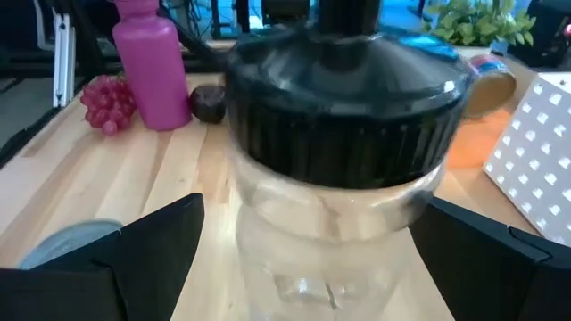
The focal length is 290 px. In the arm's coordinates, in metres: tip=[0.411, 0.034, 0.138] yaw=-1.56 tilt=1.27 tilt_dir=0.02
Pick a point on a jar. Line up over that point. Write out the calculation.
Jar: pixel (339, 134)
Where the gripper would land: (312, 206)
Error right in the image ≈ 0.002 m
Error up in the image ≈ -0.028 m, ignoring height (the point only appears above the landing spot because of the viewpoint)
Image right, in the arm's axes = (cos(yaw), sin(yaw)) = (cos(-1.56), sin(-1.56)) = (0.011, -1.000)
Image up, in the arm's axes = (-sin(yaw), cos(yaw)) = (1.000, 0.011)
Move = error right * image right + error up * image up = 0.002 * (0.011, -1.000) + (-0.028) * (1.000, 0.011) = (-0.028, -0.002) m
Target = tip + move = (0.411, 0.034) + (-0.028, -0.002) = (0.383, 0.032) m
Distance to move = sqrt((-0.028)^2 + (-0.002)^2) = 0.028 m
Lined up before moving (within 0.02 m)? 0.028 >= 0.02, so no
